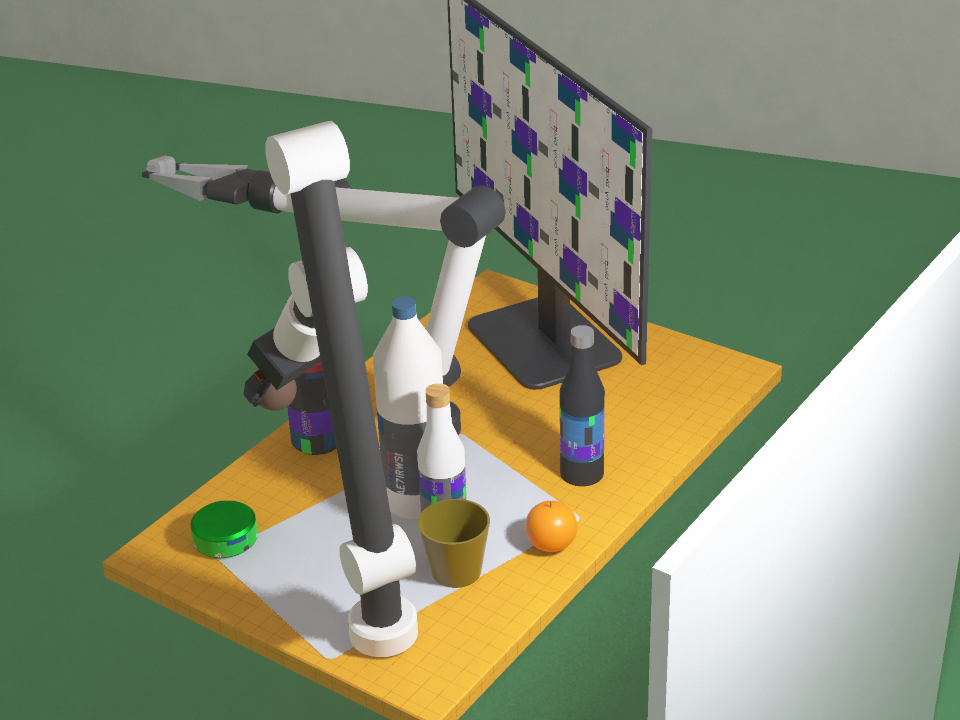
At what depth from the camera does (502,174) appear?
260.0 centimetres

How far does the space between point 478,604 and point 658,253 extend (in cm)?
207.7

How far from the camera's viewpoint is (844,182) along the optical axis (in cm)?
437.5

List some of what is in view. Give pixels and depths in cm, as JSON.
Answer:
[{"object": "can", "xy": [224, 529], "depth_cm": 223.6}, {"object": "monitor", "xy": [552, 195], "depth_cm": 246.2}]

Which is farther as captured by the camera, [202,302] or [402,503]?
[202,302]

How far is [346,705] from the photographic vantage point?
9.491ft

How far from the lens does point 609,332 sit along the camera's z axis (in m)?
2.418

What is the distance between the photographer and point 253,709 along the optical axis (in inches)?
113.86

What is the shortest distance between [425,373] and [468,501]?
6.78 inches

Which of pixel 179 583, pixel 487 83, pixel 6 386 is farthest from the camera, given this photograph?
pixel 6 386

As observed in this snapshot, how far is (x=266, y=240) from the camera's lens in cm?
421.9

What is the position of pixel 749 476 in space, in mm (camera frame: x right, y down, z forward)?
(272, 117, 1741)

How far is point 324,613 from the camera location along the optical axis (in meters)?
2.147

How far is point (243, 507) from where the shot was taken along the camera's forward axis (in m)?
2.273

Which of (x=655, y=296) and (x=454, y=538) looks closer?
(x=454, y=538)

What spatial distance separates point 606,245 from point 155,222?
2203mm

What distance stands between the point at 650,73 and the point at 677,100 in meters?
0.101

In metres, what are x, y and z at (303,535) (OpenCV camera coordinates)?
(-0.233, 0.231, 2.276)
